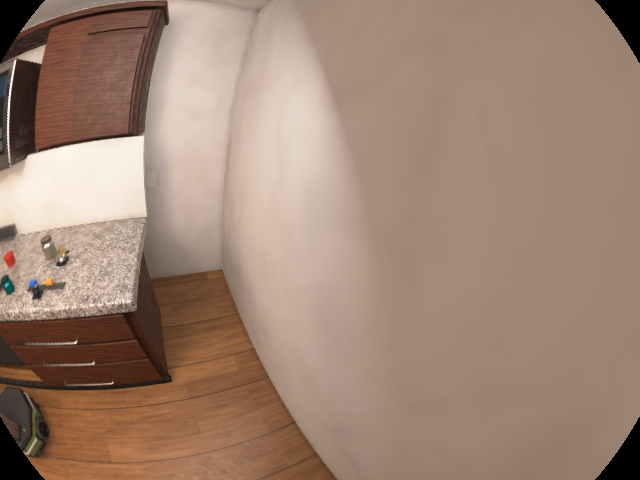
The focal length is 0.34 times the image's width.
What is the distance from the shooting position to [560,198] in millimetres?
181

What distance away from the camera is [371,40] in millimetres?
411

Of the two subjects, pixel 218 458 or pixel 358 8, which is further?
pixel 218 458

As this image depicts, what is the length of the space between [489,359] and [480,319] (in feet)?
0.29

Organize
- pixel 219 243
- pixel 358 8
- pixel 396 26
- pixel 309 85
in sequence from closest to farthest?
pixel 396 26 → pixel 358 8 → pixel 309 85 → pixel 219 243

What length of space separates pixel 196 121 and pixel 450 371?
2.14 metres

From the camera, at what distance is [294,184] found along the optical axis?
803mm

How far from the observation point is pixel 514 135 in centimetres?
22.7

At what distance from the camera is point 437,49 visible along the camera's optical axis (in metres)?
0.29

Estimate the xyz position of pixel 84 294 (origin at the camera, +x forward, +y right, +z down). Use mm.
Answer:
(577, -1099, 254)

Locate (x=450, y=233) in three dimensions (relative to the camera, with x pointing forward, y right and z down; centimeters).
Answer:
(35.8, 24.1, -1.2)

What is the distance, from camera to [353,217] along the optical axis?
0.57 m

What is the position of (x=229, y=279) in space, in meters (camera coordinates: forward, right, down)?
(2.074, -0.915, 0.399)

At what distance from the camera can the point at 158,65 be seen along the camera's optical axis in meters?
1.00

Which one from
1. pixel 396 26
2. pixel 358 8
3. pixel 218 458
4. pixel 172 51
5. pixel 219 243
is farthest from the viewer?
pixel 219 243

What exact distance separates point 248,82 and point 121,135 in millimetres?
963

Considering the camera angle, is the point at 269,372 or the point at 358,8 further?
the point at 269,372

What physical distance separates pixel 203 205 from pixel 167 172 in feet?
1.60

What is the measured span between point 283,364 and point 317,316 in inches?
24.16

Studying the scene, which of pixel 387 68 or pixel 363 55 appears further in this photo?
pixel 363 55

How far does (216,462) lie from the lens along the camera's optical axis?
74.3cm

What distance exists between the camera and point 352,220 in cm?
57.2

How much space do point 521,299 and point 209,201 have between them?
222.4cm
